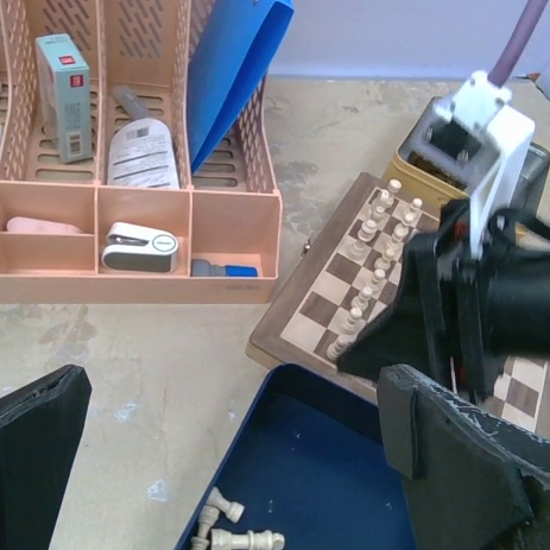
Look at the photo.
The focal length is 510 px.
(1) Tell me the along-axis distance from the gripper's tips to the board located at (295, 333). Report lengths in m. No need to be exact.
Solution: About 0.20 metres.
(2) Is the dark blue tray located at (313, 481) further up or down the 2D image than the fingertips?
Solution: In the 2D image, the dark blue tray located at (313, 481) appears further down.
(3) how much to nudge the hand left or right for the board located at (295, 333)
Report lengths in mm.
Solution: 34 millimetres right or so.
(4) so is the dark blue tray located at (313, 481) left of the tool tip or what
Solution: nope
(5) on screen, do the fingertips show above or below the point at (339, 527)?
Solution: The fingertips appear above the point at (339, 527) in the picture.
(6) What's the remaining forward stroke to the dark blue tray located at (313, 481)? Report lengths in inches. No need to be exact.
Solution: Approximately 3 inches.
